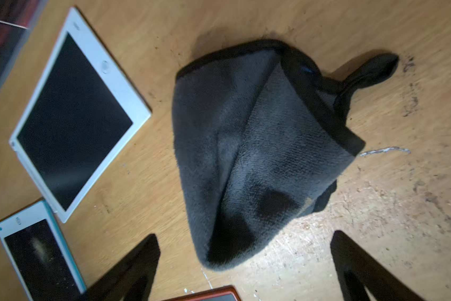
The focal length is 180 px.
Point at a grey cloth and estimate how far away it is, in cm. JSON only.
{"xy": [247, 136], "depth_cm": 14.3}
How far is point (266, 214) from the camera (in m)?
0.130
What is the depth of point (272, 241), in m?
0.188
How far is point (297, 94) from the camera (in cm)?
12.4
